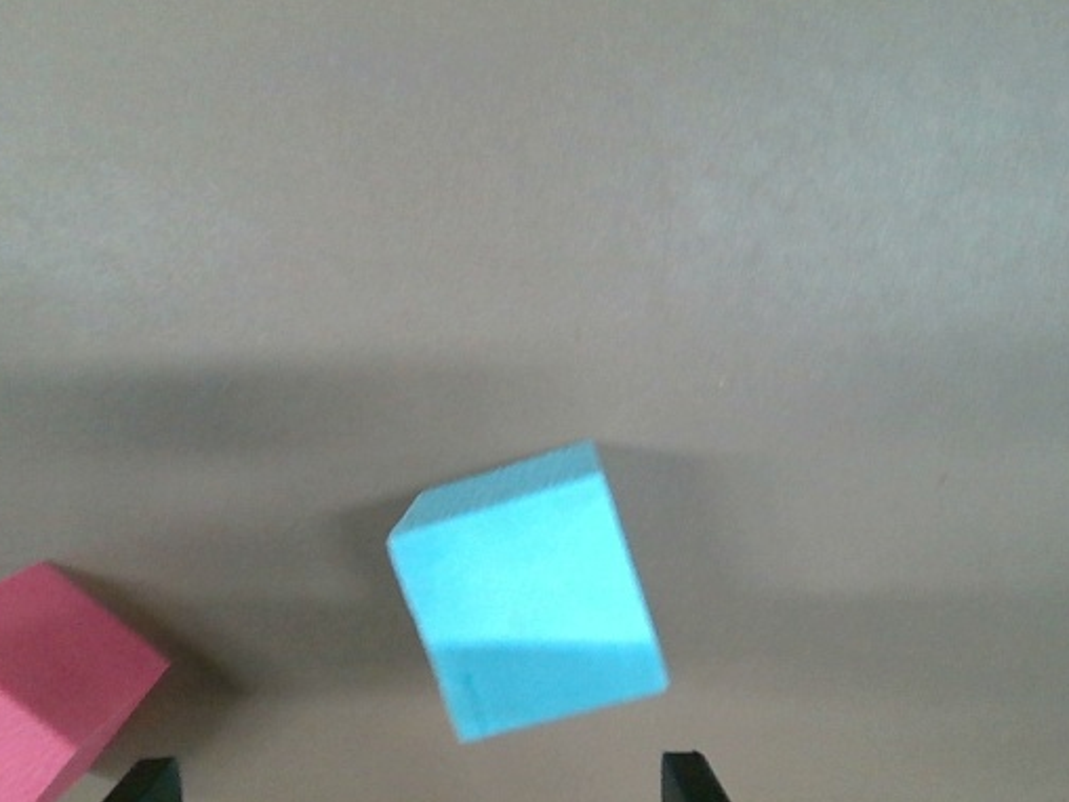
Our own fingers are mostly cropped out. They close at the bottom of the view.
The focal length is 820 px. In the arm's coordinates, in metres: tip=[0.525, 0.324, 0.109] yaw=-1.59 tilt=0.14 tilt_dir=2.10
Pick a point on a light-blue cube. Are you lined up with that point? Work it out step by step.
Light-blue cube: at (512, 560)
Going straight down, the gripper lands at: (460, 657)
Gap right in the image: about 0.013 m
Gap up in the image: about 0.026 m
Image right, in the arm's axes = (cos(yaw), sin(yaw)) = (cos(-1.59), sin(-1.59)) = (-0.019, -1.000)
Image up, in the arm's axes = (-sin(yaw), cos(yaw)) = (1.000, -0.019)
Move = gap right * image right + gap up * image up = 0.013 * (-0.019, -1.000) + 0.026 * (1.000, -0.019) = (0.026, -0.013) m
Target = tip + move = (0.525, 0.324) + (0.026, -0.013) = (0.551, 0.311) m
Distance to move = sqrt(0.026^2 + (-0.013)^2) = 0.029 m
Lined up (within 0.02 m)? 0.029 >= 0.02, so no
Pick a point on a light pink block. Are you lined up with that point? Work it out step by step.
Light pink block: at (3, 695)
Going straight down, the gripper lands at: (460, 657)
Gap right in the image: about -0.136 m
Gap up in the image: about -0.020 m
Image right, in the arm's axes = (cos(yaw), sin(yaw)) = (cos(-1.59), sin(-1.59)) = (-0.019, -1.000)
Image up, in the arm's axes = (-sin(yaw), cos(yaw)) = (1.000, -0.019)
Move = gap right * image right + gap up * image up = -0.136 * (-0.019, -1.000) + (-0.020) * (1.000, -0.019) = (-0.017, 0.136) m
Target = tip + move = (0.525, 0.324) + (-0.017, 0.136) = (0.508, 0.460) m
Distance to move = sqrt((-0.017)^2 + 0.136^2) = 0.137 m
Lined up (within 0.02 m)? 0.137 >= 0.02, so no
